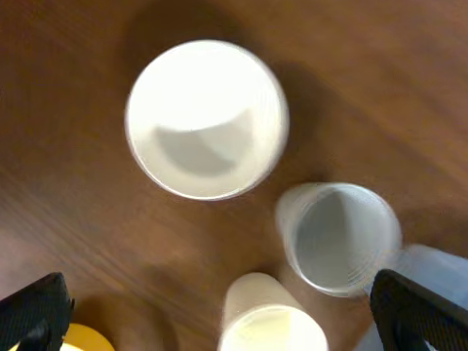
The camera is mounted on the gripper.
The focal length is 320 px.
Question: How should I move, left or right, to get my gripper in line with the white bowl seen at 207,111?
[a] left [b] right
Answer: a

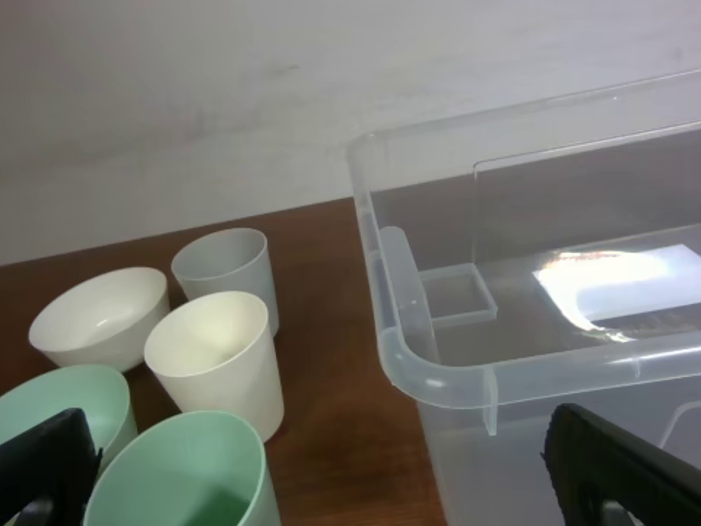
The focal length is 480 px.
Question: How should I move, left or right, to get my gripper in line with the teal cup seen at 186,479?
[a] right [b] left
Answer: b

